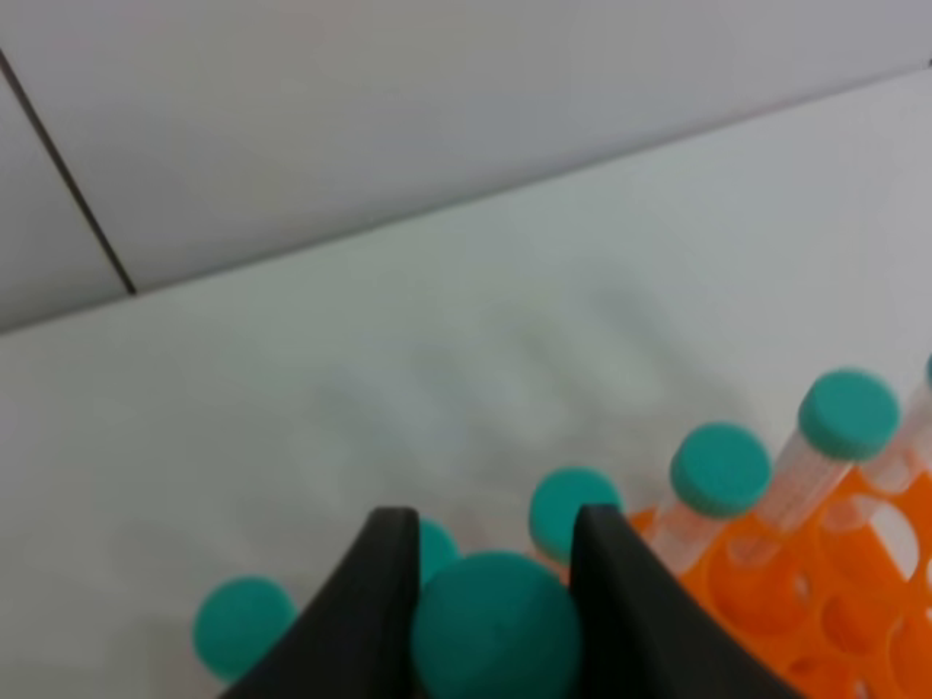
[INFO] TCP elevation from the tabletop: 6.8 inches
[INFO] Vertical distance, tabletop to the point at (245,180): 1.5 inches
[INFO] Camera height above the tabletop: 11.6 inches
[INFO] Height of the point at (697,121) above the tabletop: 0.0 inches
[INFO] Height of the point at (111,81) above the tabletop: 3.5 inches
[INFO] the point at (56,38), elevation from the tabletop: 4.2 inches
